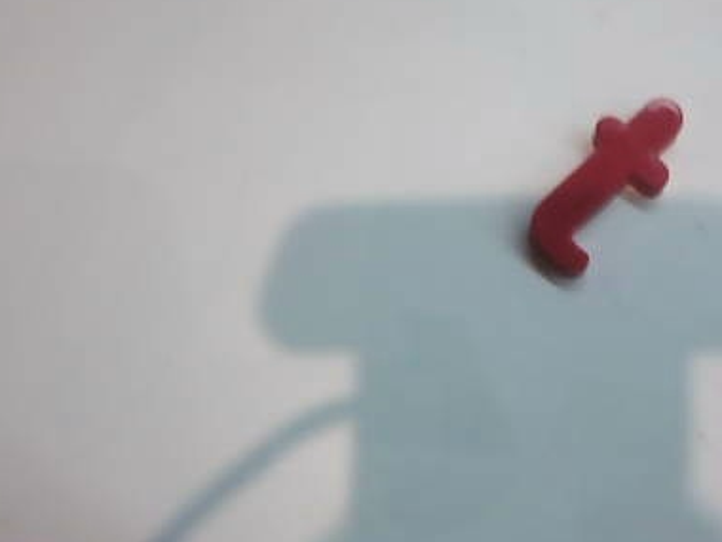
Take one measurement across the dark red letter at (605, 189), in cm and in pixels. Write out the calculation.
Actual size: about 3.4 cm
Edges: (545, 272), (669, 101)
Size in pixels = sqrt((669 - 545)^2 + (272 - 101)^2) = 211 px
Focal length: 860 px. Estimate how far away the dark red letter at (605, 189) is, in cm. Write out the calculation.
Depth = focal length * actual size / size in pixels = 860 * 3.4 / 211 = 13.9 cm
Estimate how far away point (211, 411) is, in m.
0.14
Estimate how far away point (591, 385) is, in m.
0.14
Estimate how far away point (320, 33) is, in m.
0.15
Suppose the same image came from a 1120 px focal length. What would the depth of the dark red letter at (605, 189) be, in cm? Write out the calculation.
Depth = focal length * actual size / size in pixels = 1120 * 3.4 / 211 = 18.0 cm
